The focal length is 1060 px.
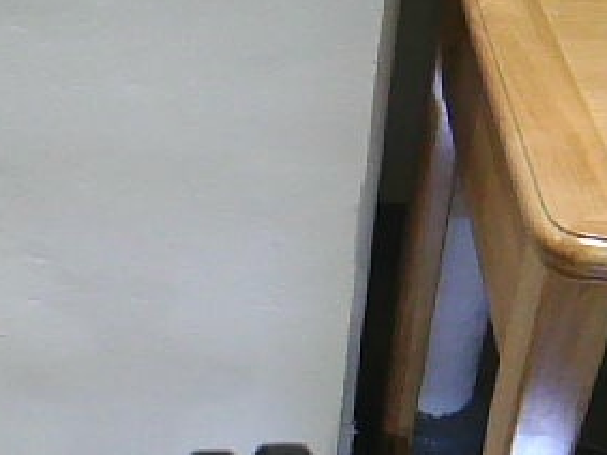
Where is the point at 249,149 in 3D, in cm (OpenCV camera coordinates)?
(-4.1, -5.9, 80.2)

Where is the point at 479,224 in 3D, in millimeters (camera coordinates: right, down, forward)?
(110, -2, 672)

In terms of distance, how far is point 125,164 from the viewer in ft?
2.656

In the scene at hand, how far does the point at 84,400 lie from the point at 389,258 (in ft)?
1.210

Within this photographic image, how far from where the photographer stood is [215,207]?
831 millimetres

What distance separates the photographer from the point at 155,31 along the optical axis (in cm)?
74.9

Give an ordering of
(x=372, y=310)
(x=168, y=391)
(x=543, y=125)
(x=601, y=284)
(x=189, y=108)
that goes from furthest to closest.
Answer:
(x=372, y=310) → (x=168, y=391) → (x=189, y=108) → (x=543, y=125) → (x=601, y=284)

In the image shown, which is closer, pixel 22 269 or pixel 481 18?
pixel 481 18

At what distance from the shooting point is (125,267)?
86.5cm

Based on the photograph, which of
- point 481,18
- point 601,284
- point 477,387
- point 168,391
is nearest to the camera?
point 601,284

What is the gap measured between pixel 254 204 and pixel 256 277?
7.2 centimetres

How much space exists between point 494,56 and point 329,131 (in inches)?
6.79

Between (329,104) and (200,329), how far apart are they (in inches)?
9.44

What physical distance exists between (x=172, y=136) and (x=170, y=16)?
0.095 meters

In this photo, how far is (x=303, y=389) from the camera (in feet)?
3.087

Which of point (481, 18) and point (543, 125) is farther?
point (481, 18)

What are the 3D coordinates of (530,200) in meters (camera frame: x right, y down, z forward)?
(0.110, -0.013, 0.525)

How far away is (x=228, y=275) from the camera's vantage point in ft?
2.854

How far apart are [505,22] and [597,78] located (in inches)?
3.48

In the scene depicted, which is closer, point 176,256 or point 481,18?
point 481,18

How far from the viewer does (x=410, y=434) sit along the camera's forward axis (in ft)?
4.150

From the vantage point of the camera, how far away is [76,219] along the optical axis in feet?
2.756

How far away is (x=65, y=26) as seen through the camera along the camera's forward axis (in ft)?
2.452
